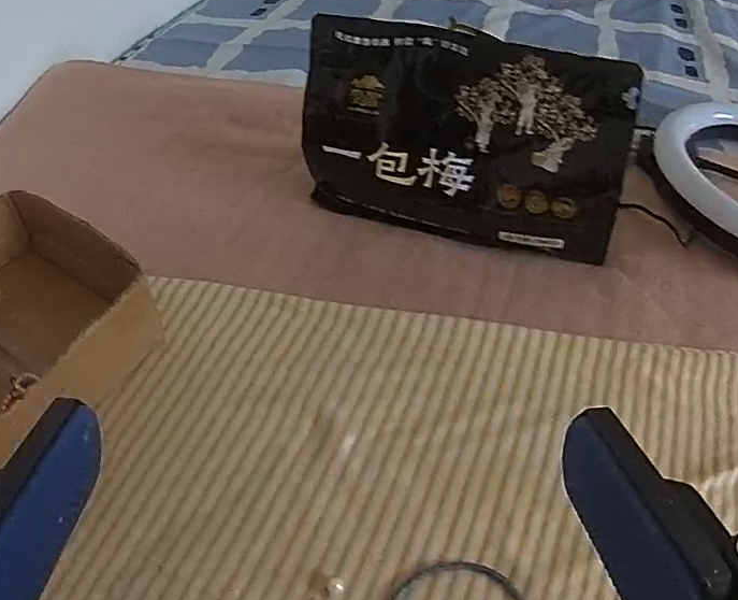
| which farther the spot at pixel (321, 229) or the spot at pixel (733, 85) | the spot at pixel (733, 85) |
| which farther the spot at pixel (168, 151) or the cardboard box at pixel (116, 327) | the spot at pixel (168, 151) |
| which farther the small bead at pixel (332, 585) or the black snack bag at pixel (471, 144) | the black snack bag |
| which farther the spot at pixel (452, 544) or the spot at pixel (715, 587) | the spot at pixel (452, 544) |
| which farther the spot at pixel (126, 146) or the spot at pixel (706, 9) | the spot at pixel (706, 9) |
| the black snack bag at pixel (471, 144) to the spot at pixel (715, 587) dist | 401 mm |
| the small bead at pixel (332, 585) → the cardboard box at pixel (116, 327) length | 188 mm |
